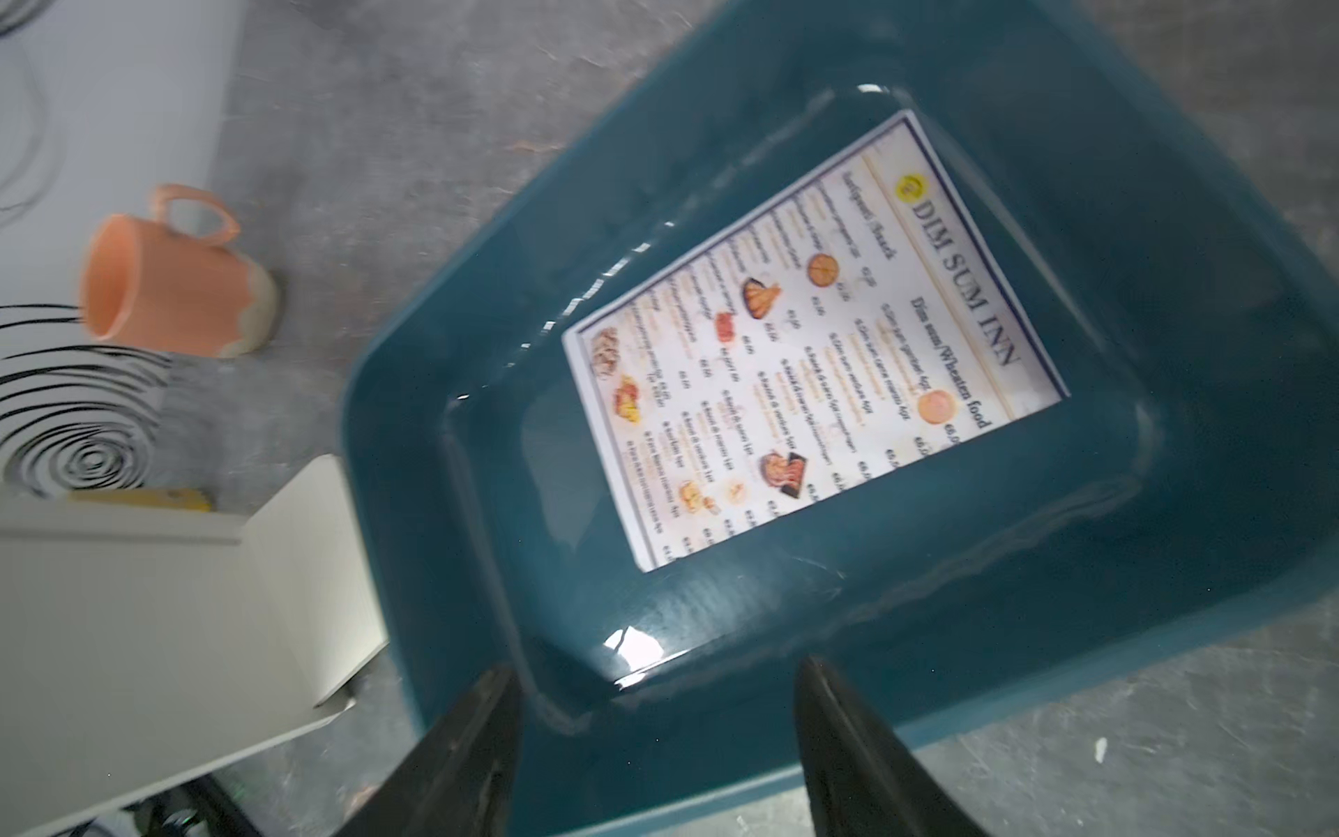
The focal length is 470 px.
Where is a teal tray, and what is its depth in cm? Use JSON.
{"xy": [1081, 545], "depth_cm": 18.1}
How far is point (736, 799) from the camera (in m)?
0.164
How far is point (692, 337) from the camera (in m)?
0.252
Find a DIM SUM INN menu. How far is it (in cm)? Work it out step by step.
Position in the image: (830, 347)
Edge pixels: (603, 464), (988, 252)
Apparent size = √((988 − 603)² + (464 − 252)²) = 440 px
True size ≈ 20.7 cm
Distance from the camera = focal length × true size ÷ apparent size = 470 × 20.7 ÷ 440 = 22.1 cm
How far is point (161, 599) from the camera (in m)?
0.292
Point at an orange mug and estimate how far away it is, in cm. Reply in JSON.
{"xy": [169, 291], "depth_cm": 34.5}
